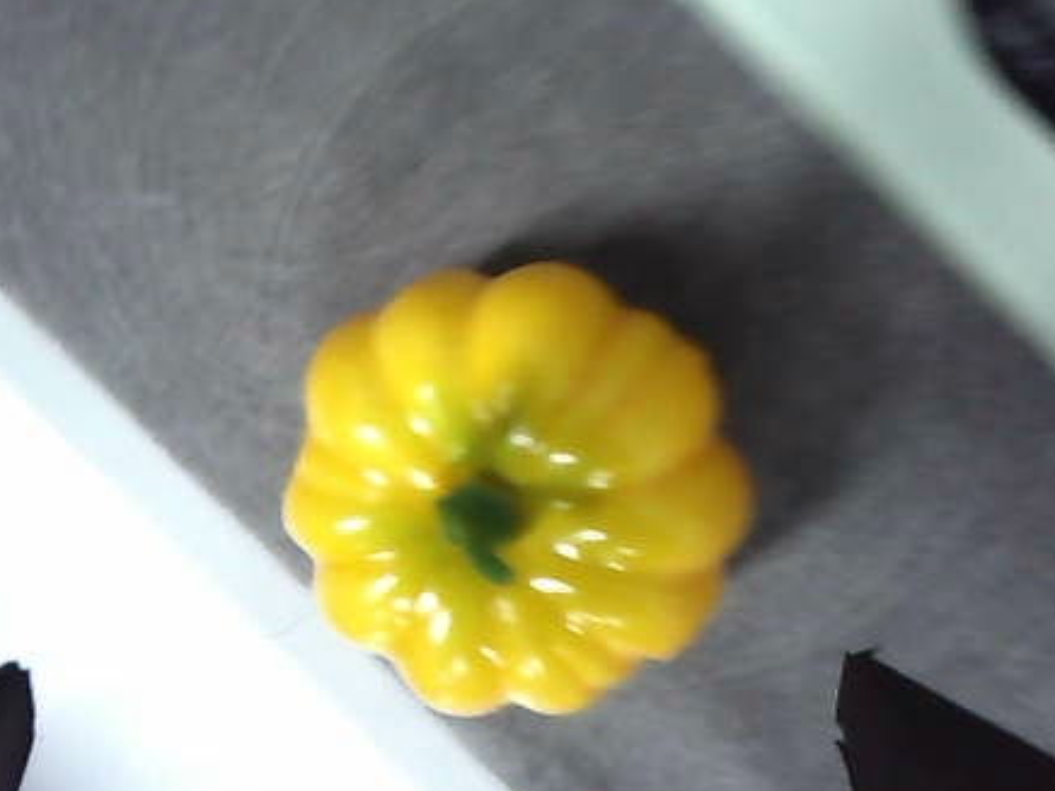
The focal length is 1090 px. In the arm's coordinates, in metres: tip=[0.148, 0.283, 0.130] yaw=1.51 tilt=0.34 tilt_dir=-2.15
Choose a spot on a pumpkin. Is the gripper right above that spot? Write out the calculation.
Pumpkin: pixel (519, 492)
Where the gripper would land: (542, 545)
Error right in the image ≈ -0.004 m
Error up in the image ≈ 0.008 m
Image right, in the arm's axes = (cos(yaw), sin(yaw)) = (cos(1.51), sin(1.51)) = (0.061, 0.998)
Image up, in the arm's axes = (-sin(yaw), cos(yaw)) = (-0.998, 0.061)
Move = error right × image right + error up × image up = -0.004 × (0.061, 0.998) + 0.008 × (-0.998, 0.061) = (-0.008, -0.004) m
Goal = tip + move = (0.148, 0.283) + (-0.008, -0.004) = (0.140, 0.279) m
Distance to move = √((-0.008)² + (-0.004)²) = 0.009 m
Lined up (within 0.02 m)? 0.009 < 0.02, so yes
